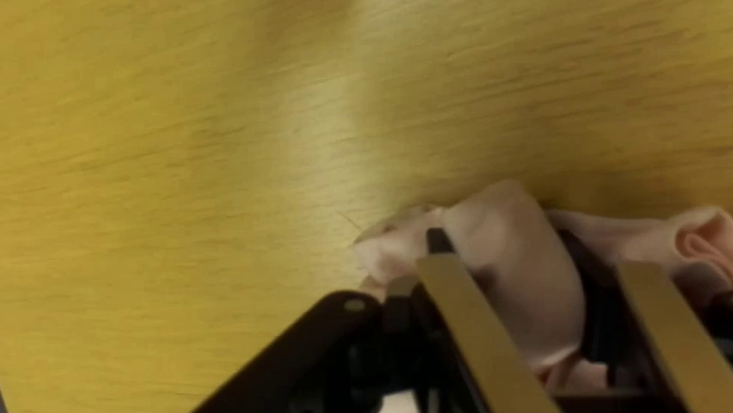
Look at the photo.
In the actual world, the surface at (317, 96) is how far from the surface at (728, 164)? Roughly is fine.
Roughly 13 centimetres.
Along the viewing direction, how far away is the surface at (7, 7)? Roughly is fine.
Looks like 28 centimetres.
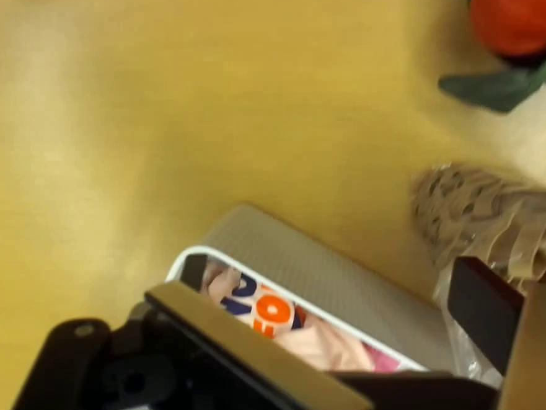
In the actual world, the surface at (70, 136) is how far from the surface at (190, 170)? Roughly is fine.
Roughly 15 centimetres.
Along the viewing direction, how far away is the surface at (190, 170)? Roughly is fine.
Looks like 51 centimetres.
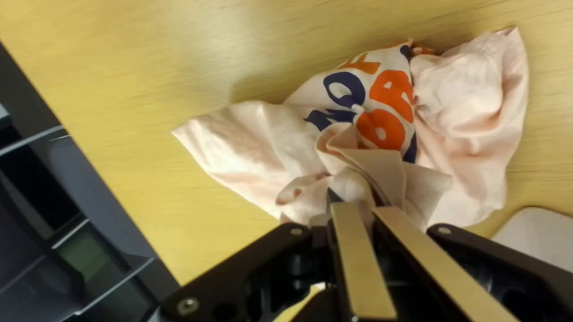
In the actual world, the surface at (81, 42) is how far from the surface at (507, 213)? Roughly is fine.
Roughly 46 centimetres.
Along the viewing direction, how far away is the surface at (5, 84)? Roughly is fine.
Looks like 185 centimetres.
